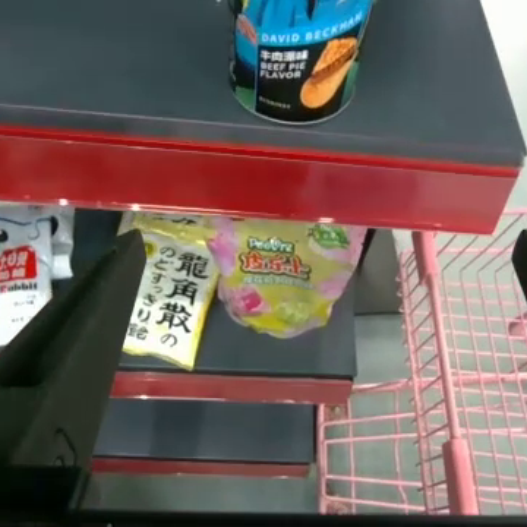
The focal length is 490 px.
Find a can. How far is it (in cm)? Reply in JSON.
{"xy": [296, 35], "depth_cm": 19.7}
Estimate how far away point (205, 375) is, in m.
0.60
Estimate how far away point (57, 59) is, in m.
0.24
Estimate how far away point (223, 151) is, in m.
0.23
